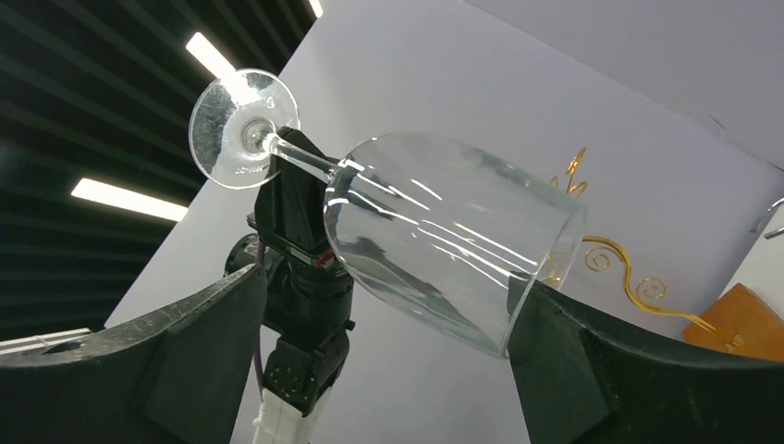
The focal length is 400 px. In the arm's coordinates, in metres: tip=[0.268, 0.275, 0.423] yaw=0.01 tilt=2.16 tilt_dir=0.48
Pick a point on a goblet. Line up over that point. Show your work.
Goblet: pixel (453, 228)
Spot straight below the gripper: (389, 277)
Offset right in the image ≈ 0.023 m
Offset up in the image ≈ -0.020 m (measured in the arm's xy plane; from this camera angle, the point appears above the landing spot)
Image right, in the arm's axes = (cos(yaw), sin(yaw)) = (cos(0.01), sin(0.01)) = (1.000, 0.010)
Image up, in the arm's axes = (-sin(yaw), cos(yaw)) = (-0.010, 1.000)
Move = offset right × image right + offset up × image up = 0.023 × (1.000, 0.010) + (-0.020) × (-0.010, 1.000) = (0.023, -0.020) m
Goal = tip + move = (0.268, 0.275) + (0.023, -0.020) = (0.291, 0.255) m
Length of the move = √(0.023² + (-0.020)²) = 0.030 m
Lined up before moving (within 0.02 m)? 0.030 ≥ 0.02, so no
